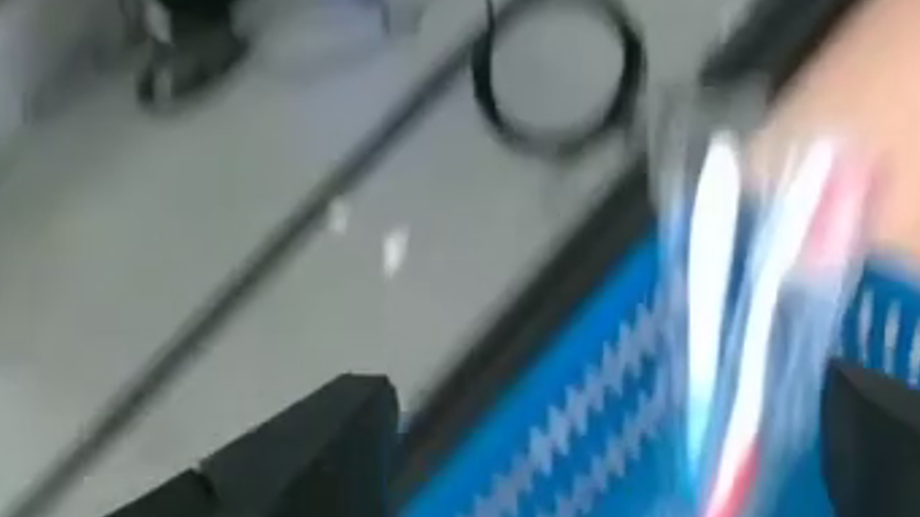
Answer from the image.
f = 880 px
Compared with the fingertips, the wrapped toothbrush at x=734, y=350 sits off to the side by 1.5 inches right.
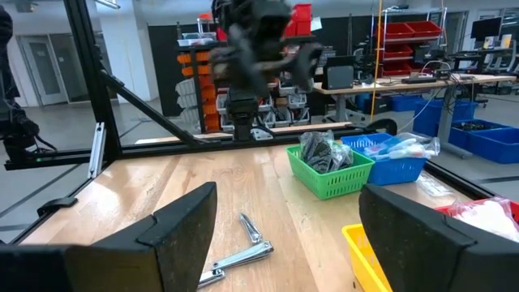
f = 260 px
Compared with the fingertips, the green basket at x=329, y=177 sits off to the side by 4.1 inches right.
